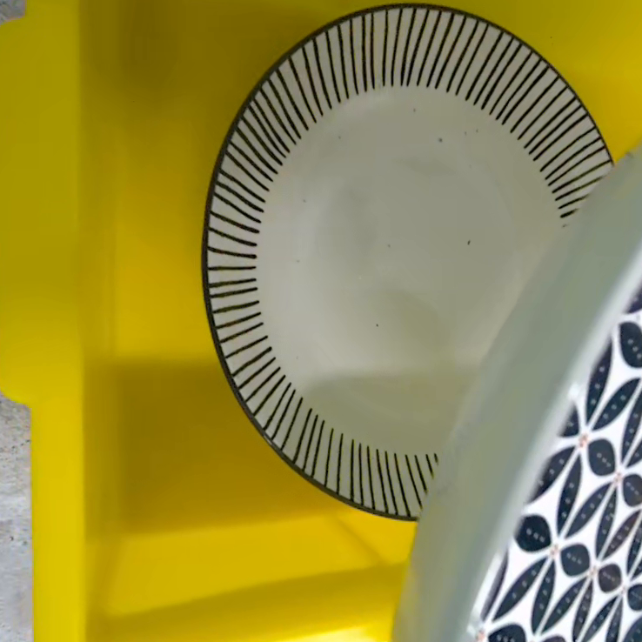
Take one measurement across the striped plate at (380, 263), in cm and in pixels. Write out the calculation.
True size ≈ 18.7 cm
Opposite edges: (261, 433), (489, 21)
Apparent size = √((489 − 261)² + (433 − 21)²) = 471 px
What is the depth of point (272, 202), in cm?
24.0
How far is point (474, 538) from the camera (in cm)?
6.6
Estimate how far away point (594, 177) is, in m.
0.28
